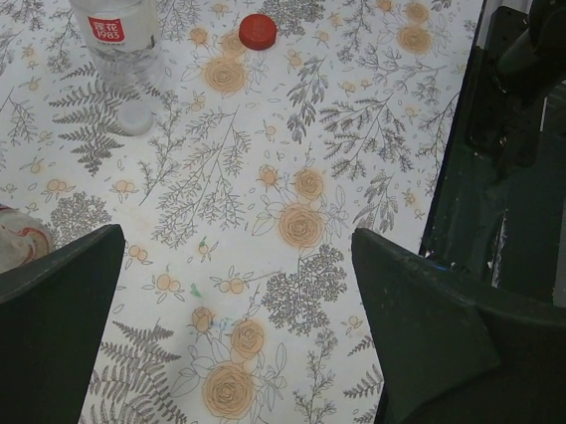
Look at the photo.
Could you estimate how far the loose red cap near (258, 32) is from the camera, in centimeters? 40.8 cm
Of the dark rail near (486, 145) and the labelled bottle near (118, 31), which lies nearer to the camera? the labelled bottle
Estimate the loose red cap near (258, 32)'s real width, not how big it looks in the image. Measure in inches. 1.6 in
